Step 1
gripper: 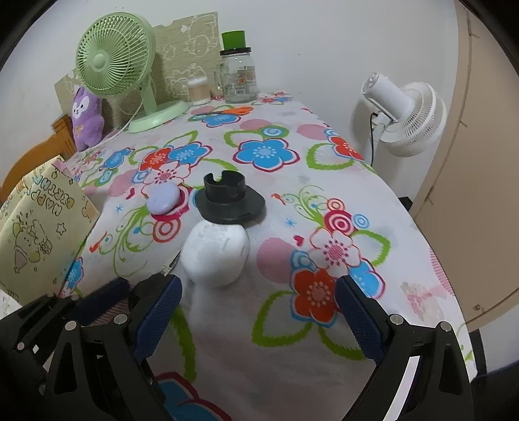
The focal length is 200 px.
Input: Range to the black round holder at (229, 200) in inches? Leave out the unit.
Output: 6.2
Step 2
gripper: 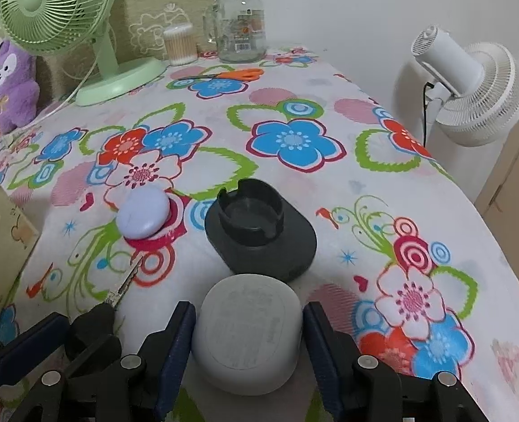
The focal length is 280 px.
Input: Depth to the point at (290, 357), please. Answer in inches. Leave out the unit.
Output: 3.8
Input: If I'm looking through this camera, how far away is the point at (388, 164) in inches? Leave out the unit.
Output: 8.0
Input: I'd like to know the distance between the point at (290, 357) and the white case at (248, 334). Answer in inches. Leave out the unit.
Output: 0.8
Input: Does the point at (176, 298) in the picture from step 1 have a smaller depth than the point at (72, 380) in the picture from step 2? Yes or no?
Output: no
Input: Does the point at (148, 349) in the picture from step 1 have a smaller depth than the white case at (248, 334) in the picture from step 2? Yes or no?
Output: yes
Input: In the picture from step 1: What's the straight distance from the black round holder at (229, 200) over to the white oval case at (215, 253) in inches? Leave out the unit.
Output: 1.9
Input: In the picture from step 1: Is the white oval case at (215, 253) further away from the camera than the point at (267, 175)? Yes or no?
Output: no
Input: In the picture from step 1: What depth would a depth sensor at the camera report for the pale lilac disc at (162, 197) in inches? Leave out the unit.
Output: 7.3
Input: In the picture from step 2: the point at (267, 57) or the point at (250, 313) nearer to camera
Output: point at (250, 313)
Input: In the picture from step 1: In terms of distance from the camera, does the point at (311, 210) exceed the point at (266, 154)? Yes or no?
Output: no
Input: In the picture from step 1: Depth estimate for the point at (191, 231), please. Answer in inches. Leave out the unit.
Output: 5.6
